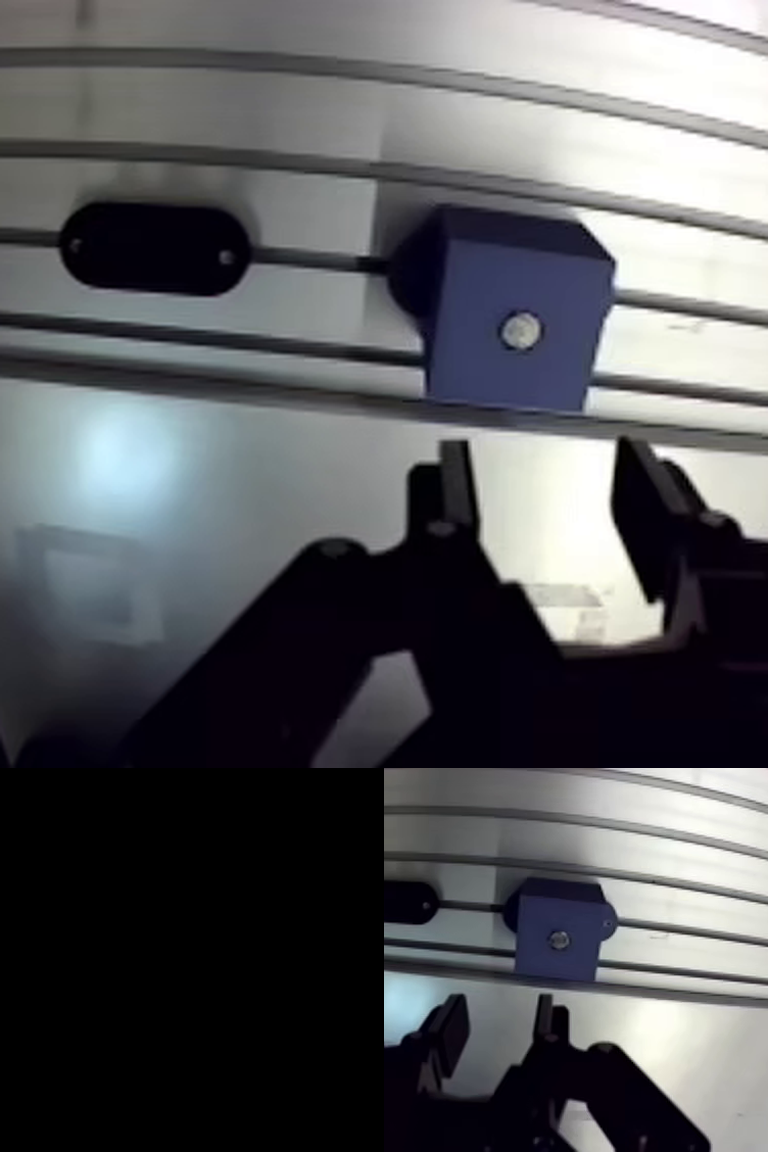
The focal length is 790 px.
(1) For this image, determine the depth of the smooth plate at (262, 491). Answer in a sentence.
Solution: The smooth plate at (262, 491) appears at a camera distance of 45.0 cm.
(2) Which is closer: the surface at (368, 315), the blue block at (510, 307)? Answer in a sentence.
Solution: For the surface at (368, 315) versus the blue block at (510, 307), closer to the camera is the blue block at (510, 307).
(3) Check which of the surface at (668, 334) and the surface at (423, 526) is farther from the camera. Answer in a sentence.
Solution: Between the surface at (423, 526) and the surface at (668, 334), the one that lies farther from the camera is the surface at (668, 334).
(4) The surface at (334, 518) — depth? Answer in a sentence.
Solution: Along the camera's viewing axis, the surface at (334, 518) is 45.8 cm out.
